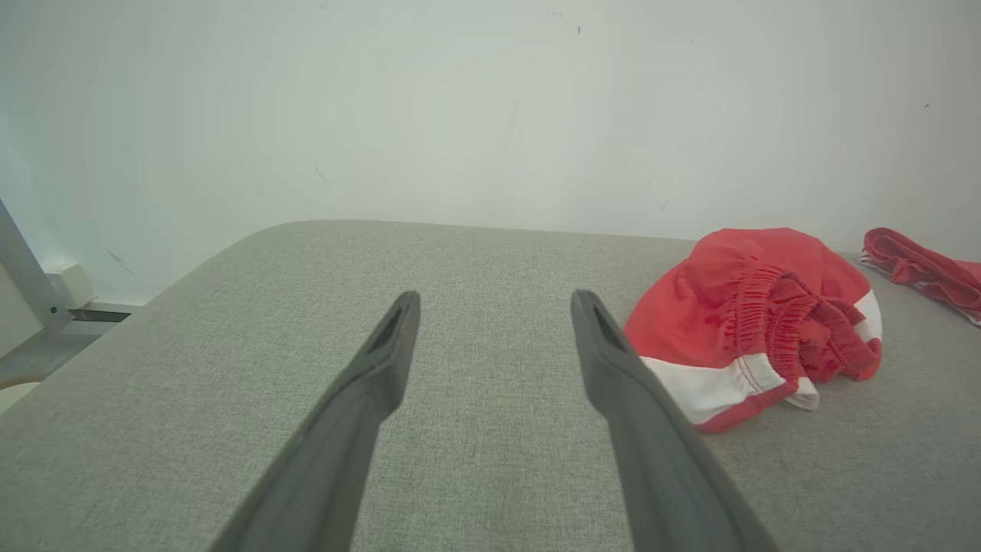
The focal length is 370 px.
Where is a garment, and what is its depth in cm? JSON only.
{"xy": [757, 319], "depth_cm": 21.4}
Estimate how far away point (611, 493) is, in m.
0.19
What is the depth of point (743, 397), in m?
0.20
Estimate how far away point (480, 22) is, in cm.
51.9
